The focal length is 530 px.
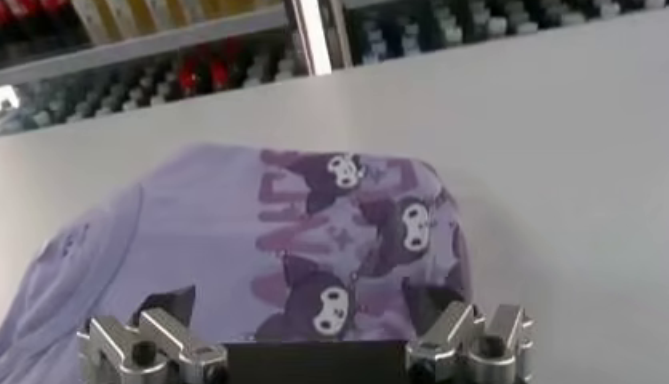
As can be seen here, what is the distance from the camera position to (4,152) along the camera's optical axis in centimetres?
53.9

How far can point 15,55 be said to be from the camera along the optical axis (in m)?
1.095

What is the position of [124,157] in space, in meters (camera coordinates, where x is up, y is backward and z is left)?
(0.032, -0.474, 0.195)

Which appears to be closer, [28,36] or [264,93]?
[264,93]

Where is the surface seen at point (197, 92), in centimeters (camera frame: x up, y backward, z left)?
(21.6, -112.0, 29.7)

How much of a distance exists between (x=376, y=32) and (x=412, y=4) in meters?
0.108

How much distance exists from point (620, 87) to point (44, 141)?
0.532 meters

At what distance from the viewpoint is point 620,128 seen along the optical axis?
0.364 meters

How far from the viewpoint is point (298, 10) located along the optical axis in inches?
35.80

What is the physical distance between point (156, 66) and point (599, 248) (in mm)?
1242

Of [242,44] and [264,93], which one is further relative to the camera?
[242,44]

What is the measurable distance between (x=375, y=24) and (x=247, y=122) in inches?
32.93

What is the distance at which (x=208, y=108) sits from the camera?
52.1cm

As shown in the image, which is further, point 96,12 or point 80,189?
point 96,12

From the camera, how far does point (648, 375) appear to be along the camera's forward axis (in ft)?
0.750

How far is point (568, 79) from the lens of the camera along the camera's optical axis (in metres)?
0.424

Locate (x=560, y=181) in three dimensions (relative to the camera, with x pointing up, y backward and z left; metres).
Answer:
(0.006, -0.333, -0.136)

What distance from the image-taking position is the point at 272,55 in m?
1.225

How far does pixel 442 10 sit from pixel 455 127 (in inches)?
32.70

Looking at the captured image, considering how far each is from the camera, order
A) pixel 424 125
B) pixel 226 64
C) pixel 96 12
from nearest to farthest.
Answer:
pixel 424 125 → pixel 96 12 → pixel 226 64

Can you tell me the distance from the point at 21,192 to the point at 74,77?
100.2 centimetres

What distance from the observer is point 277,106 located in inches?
19.19

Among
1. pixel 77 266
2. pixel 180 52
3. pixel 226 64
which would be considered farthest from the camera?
pixel 180 52
